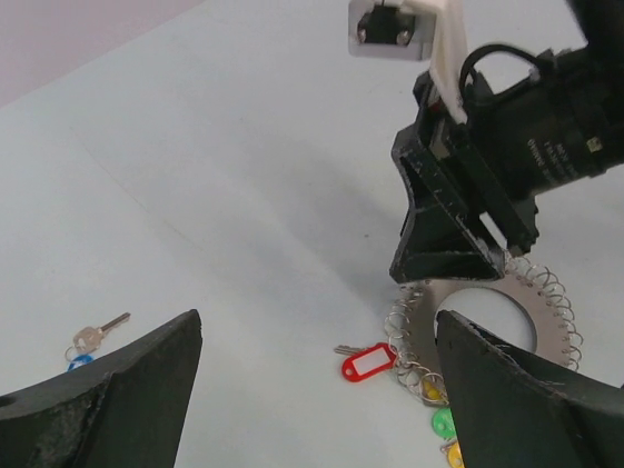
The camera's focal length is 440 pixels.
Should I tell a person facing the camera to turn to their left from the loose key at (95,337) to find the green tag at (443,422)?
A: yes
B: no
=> A: yes
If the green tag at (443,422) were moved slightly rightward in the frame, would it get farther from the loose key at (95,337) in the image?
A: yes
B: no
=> A: yes
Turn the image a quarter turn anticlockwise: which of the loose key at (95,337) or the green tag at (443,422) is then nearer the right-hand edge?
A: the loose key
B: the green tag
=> B: the green tag
